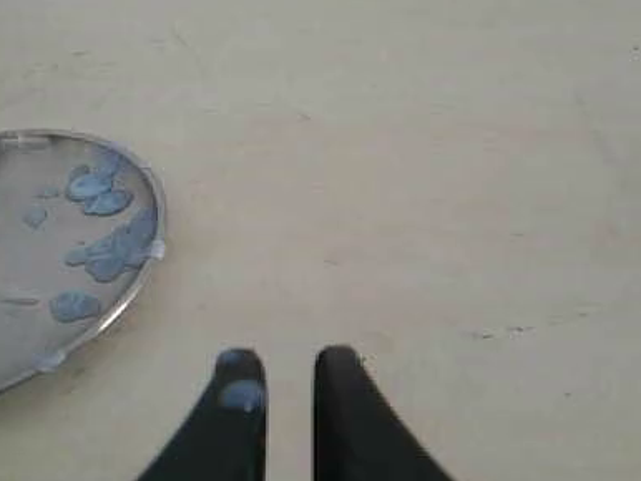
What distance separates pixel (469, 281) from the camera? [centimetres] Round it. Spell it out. thirty-seven centimetres
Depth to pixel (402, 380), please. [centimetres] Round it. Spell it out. thirty-three centimetres
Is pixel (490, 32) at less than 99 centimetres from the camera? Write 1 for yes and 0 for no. 1
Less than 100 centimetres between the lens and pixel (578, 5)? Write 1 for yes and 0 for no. 1
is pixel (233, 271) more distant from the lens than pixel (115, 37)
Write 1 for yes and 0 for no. 0
